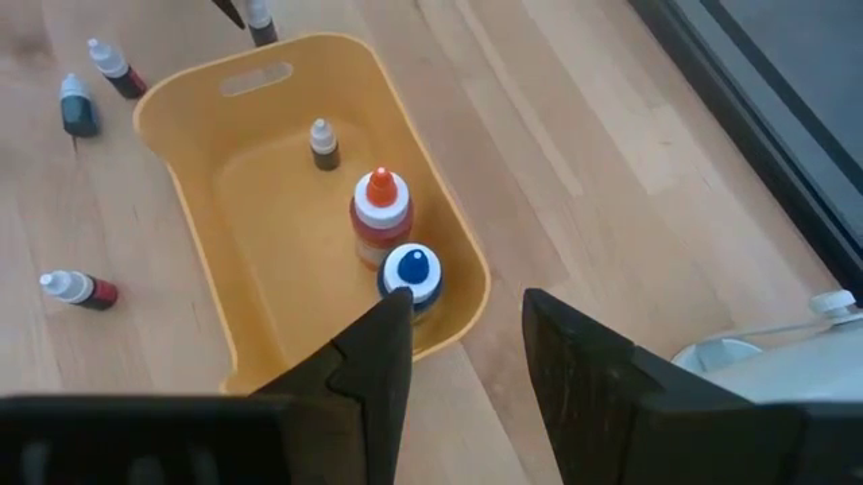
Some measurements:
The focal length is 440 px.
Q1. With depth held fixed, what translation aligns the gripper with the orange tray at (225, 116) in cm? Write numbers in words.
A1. Fifteen centimetres to the left; three centimetres up.

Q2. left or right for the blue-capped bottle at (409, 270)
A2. Left.

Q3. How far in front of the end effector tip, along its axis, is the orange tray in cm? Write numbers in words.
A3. Twenty centimetres.

